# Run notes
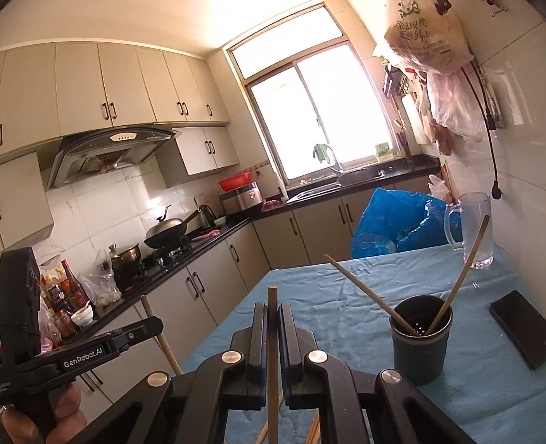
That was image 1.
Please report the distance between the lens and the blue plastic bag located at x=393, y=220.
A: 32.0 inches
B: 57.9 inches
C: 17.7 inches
A
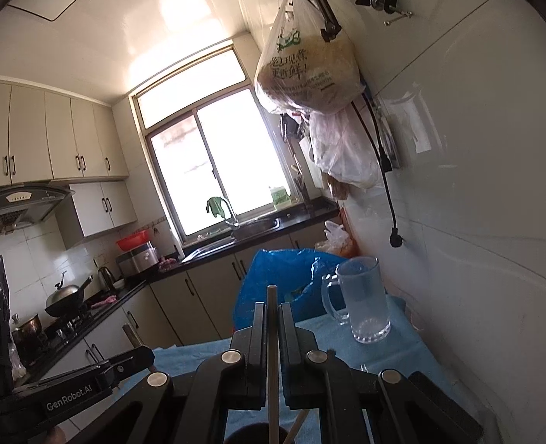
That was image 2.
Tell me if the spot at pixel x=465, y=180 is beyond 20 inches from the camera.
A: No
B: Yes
A
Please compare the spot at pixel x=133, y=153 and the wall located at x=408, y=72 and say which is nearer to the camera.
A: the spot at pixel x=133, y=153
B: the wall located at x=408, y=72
B
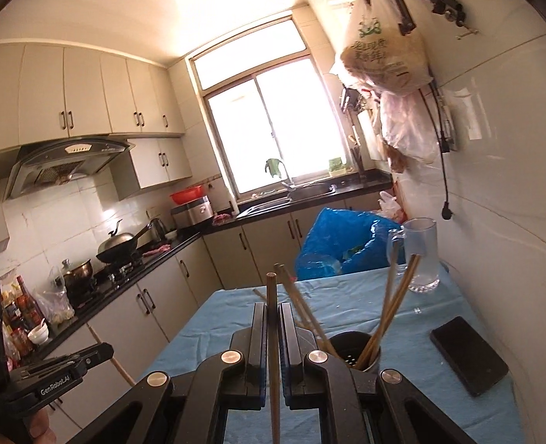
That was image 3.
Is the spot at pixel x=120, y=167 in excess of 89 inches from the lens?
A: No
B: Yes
A
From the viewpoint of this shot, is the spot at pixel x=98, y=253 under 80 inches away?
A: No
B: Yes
B
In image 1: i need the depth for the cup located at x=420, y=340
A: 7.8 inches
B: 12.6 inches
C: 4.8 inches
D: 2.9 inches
A
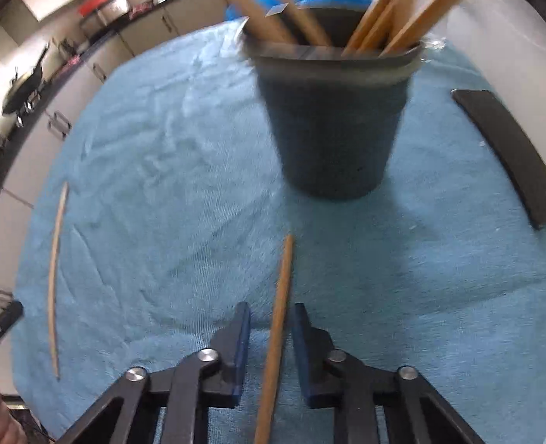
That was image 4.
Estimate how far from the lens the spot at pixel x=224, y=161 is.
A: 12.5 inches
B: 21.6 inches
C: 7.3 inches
C
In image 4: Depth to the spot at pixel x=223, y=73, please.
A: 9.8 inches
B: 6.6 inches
A
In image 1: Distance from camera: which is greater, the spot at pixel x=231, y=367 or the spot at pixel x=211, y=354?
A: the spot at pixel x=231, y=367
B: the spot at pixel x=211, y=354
B
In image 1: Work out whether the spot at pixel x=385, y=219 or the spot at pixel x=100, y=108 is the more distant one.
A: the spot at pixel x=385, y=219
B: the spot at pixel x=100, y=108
B
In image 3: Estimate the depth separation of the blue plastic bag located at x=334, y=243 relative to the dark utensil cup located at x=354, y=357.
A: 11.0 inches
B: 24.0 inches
B
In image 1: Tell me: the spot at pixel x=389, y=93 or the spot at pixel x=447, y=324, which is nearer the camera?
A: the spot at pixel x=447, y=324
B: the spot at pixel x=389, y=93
A
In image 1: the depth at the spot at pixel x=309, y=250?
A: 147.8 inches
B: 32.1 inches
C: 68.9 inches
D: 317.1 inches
C
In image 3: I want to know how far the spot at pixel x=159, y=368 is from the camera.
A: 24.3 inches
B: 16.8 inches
B
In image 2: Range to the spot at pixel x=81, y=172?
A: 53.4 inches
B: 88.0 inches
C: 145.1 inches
A
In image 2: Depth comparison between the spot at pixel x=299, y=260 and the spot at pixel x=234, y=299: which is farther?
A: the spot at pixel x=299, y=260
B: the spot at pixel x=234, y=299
B
